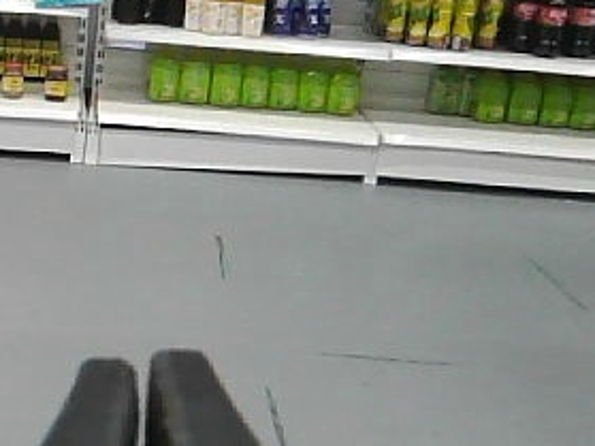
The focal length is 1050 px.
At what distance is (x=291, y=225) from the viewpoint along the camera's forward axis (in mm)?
2887

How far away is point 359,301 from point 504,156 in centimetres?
109.2

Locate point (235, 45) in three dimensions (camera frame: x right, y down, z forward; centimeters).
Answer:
(-18.2, -53.1, 314.6)

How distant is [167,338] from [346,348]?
37.6cm

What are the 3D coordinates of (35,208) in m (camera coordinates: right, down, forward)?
(-0.691, -0.036, 2.730)

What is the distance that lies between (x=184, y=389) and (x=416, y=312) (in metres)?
2.39

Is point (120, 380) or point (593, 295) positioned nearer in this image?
point (120, 380)

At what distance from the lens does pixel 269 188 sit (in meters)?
3.16

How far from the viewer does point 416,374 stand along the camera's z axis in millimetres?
2196

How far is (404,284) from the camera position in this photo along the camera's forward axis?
8.615ft

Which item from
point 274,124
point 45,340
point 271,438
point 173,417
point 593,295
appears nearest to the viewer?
point 173,417

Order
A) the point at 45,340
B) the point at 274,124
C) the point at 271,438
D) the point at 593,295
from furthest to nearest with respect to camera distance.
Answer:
1. the point at 274,124
2. the point at 593,295
3. the point at 45,340
4. the point at 271,438

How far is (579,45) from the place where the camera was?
11.419 feet

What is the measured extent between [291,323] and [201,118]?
1.10m

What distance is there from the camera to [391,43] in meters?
3.35

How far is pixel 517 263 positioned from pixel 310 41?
0.92 meters

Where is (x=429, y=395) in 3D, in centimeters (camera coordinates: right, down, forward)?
(25.0, 33.3, 212.5)

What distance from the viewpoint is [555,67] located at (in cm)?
339.1

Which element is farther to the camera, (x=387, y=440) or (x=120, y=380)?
(x=387, y=440)

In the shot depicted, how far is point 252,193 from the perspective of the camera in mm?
3091

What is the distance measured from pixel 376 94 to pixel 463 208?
597 mm

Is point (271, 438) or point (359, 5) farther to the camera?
point (359, 5)

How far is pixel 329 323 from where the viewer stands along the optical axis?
235.2 centimetres
